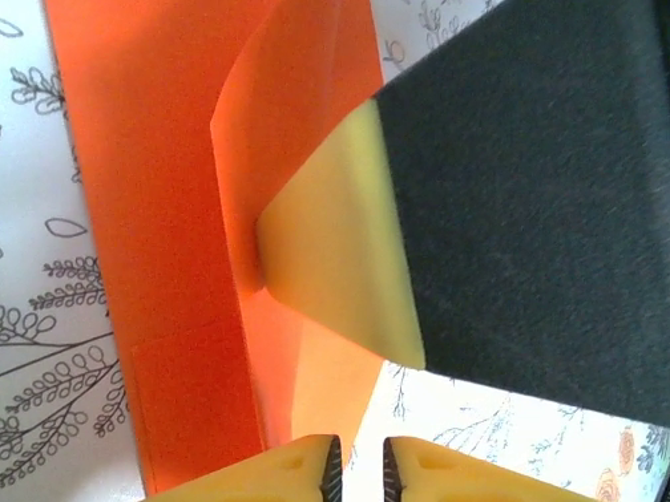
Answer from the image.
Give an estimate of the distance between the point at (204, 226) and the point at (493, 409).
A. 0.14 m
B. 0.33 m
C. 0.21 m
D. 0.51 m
A
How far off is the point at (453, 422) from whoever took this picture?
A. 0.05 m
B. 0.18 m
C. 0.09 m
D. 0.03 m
B
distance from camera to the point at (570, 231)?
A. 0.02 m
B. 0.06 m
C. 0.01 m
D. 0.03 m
B
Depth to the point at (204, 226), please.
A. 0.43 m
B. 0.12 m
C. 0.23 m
B
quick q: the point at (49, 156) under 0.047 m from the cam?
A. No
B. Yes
A
